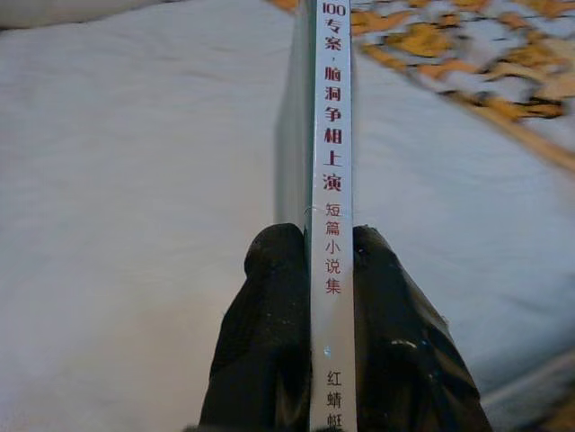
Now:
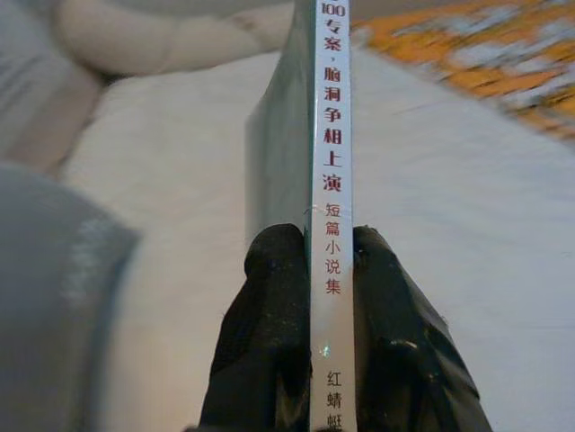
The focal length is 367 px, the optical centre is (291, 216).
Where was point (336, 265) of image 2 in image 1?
moved
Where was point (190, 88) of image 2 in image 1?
[74, 36]
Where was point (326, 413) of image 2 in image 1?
moved
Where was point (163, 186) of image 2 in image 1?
[22, 128]
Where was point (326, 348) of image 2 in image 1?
moved
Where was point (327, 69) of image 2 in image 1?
moved
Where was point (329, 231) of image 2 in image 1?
moved
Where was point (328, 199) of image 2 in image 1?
moved
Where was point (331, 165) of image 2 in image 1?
moved
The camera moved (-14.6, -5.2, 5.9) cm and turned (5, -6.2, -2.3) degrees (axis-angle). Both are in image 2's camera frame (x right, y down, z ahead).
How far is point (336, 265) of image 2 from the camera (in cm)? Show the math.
Match in image 1: it moved, so can't triangulate
Depth by eye ≈ 7.8 cm
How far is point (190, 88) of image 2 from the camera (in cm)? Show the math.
Match in image 1: (74, 36)
Lens distortion: small
Corrected for the turn = (74, 36) rotated by (-5, 6.2, 2.3) degrees = (137, 75)
Parallax in x = 137 - 190 = -53 px
Pixels from centre = 137 - 291 = -154 px
Depth = (focal length × move right - pixels from centre × move ahead) / parallax = (367 × (-14.6) - (-154) × 5.9) / (-53) = (-5358.2 - (-908.6)) / (-53) = -4449.6 / (-53) = 84.0 cm
